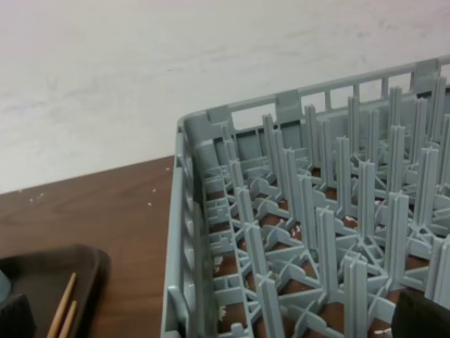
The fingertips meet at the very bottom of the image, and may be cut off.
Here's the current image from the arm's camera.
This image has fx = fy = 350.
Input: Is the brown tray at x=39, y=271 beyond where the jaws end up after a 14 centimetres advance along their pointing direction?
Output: yes
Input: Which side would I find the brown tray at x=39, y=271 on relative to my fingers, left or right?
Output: My answer: left.
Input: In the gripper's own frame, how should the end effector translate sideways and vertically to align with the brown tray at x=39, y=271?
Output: Shift 20.4 centimetres to the left and 17.8 centimetres down.
